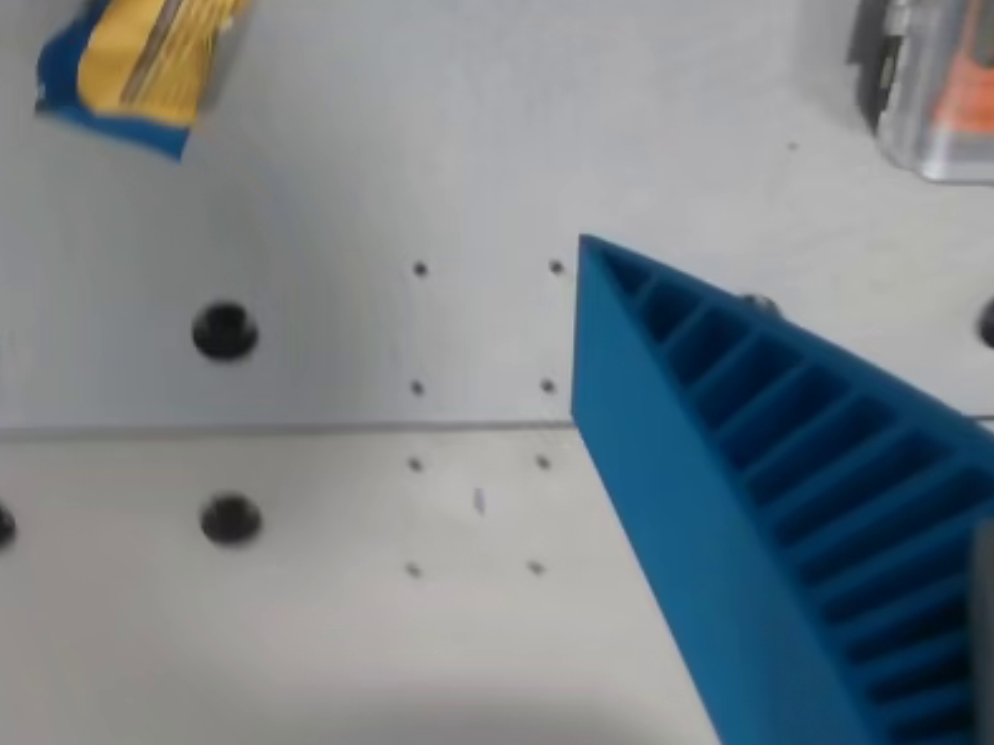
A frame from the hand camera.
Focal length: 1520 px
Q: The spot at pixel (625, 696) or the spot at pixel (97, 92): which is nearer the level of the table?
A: spot at pixel (625, 696)
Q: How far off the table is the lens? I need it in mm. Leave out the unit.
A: 363
